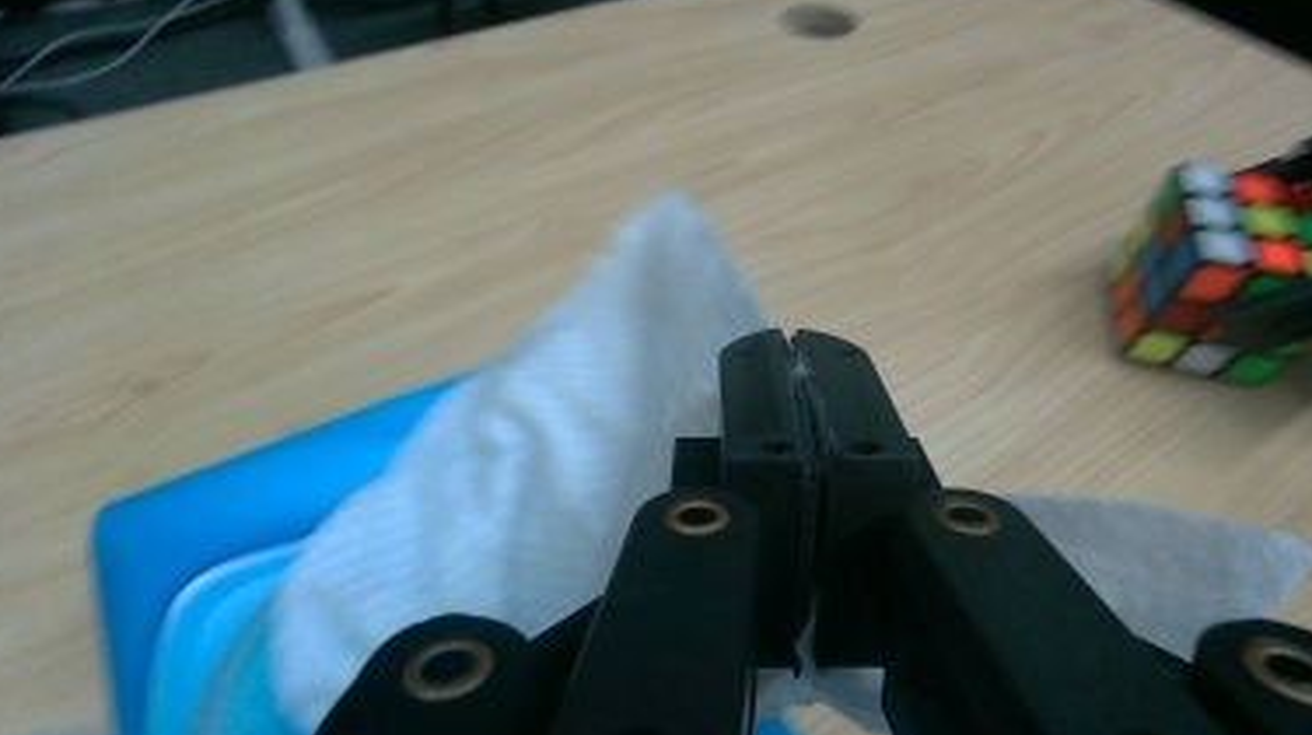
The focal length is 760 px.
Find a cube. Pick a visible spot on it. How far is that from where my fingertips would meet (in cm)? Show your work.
Where the fingertips would meet: at (786, 415), depth ≈ 11.2 cm
Cube: at (1233, 236), depth ≈ 26.6 cm
Forward = object depth - fingertip depth = 26.6 - 11.2 = 15.4 cm
Right of the fingertips ≈ 17.3 cm
Down from the fingertips ≈ -5.4 cm
Total distance = √(forward² + right² + down²) = √(15.4² + 17.3² + (-5.4)²) = 23.8 cm
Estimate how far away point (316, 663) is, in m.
0.139
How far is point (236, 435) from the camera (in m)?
0.263
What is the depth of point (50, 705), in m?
0.204
